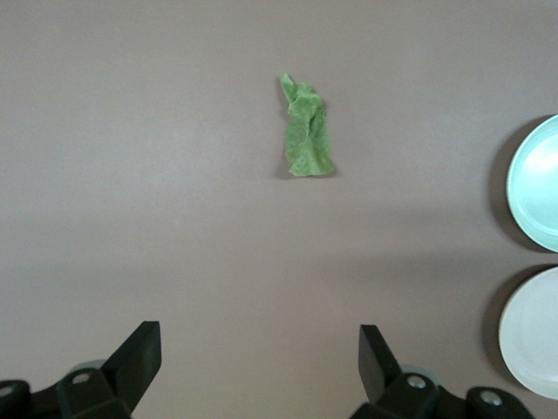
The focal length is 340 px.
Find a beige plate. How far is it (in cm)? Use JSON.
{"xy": [532, 335], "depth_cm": 49.2}
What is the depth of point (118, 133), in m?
0.495
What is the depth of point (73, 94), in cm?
49.2
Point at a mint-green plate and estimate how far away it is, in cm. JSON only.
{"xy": [535, 182], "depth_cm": 47.4}
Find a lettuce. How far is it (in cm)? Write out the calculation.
Location: (307, 130)
Opposite edges: (286, 126), (325, 121)
Span in the image = √((325 - 286)² + (126 - 121)²) = 39 px
Physical span ≈ 5.5 cm
Depth = focal length · physical span / span in the image = 340 · 5.5 / 39 = 47.9 cm
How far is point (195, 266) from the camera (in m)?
0.508
